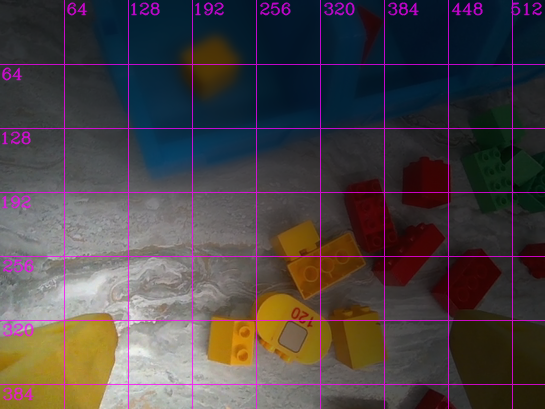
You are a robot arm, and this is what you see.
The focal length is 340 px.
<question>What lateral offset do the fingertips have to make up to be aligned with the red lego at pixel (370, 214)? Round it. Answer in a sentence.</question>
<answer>Taken left-right from the claw, the red lego at pixel (370, 214) is located 3 inches right.</answer>
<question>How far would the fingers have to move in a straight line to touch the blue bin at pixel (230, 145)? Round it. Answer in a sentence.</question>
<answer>The gap from the gripper tips to the blue bin at pixel (230, 145) is around 7 inches.</answer>
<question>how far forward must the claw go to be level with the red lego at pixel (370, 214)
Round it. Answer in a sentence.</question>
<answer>The gripper's remaining advance to be level with the red lego at pixel (370, 214) is 8 inches.</answer>
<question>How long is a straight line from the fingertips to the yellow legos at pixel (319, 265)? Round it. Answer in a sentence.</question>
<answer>The distance separating the yellow legos at pixel (319, 265) from the fingertips is 7 inches.</answer>
